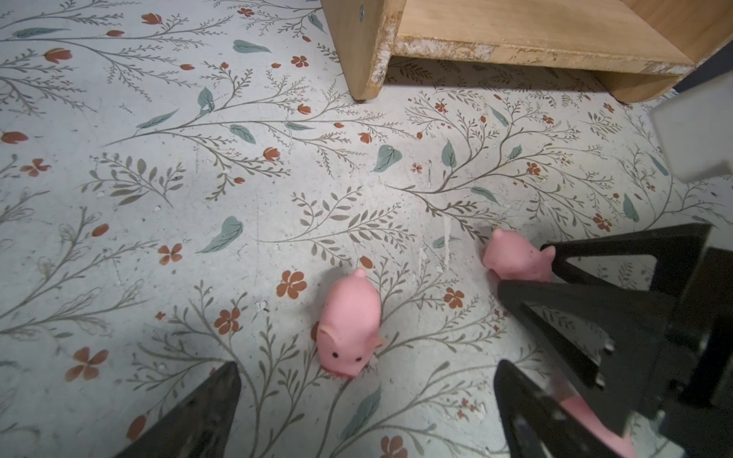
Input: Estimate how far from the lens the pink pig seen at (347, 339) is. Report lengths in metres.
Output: Approximately 0.122 m.
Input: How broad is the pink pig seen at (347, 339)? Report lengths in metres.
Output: Approximately 0.031 m.
